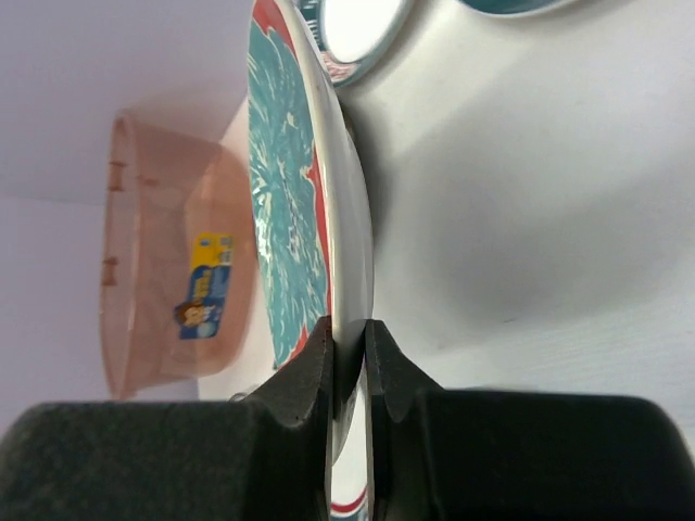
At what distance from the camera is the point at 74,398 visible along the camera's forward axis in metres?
0.725

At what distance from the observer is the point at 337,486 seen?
0.407 m

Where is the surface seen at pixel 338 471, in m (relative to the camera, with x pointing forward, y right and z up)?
(0.405, -0.014, -0.199)

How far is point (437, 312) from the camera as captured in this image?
309 millimetres

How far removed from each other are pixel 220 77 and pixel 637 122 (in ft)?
1.763

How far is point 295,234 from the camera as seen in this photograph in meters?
0.232

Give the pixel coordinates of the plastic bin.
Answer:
(163, 261)

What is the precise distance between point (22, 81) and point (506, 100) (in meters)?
0.604

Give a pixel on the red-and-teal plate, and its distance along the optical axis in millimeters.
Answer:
(285, 183), 240 millimeters

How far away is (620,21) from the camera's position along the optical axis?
212 mm

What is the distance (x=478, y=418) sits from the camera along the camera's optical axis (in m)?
0.033

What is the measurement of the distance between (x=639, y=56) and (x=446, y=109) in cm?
12.4

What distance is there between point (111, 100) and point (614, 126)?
24.81 inches

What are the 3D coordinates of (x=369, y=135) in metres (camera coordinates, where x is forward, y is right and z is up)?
(0.381, 0.015, 0.114)

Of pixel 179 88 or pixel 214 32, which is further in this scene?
pixel 179 88

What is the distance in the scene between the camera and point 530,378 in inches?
9.73

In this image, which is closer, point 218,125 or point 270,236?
point 270,236

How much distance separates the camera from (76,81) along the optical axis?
55.6 cm

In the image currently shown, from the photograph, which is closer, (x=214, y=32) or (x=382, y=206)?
(x=382, y=206)
